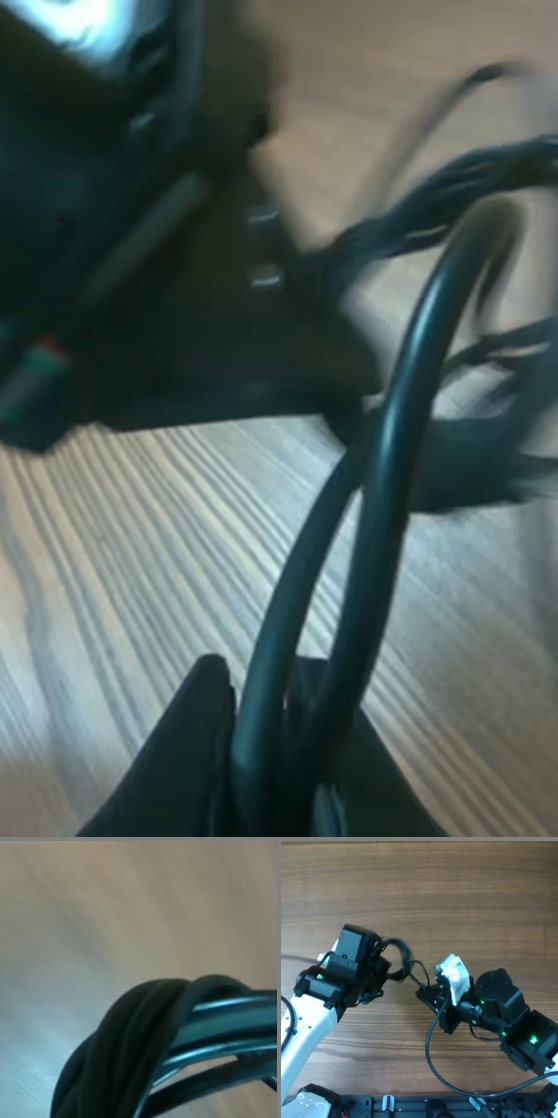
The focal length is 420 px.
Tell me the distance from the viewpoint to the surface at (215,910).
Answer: About 31.0 cm
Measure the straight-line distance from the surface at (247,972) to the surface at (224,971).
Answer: About 2.8 cm
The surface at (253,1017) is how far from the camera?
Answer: About 8.0 cm
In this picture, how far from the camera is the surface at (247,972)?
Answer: About 35.4 cm
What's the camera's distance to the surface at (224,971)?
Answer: About 33.6 cm
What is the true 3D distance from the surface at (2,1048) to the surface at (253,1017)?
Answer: About 19.0 cm
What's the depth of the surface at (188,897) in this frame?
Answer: About 29.1 cm
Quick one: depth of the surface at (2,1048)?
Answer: About 23.7 cm
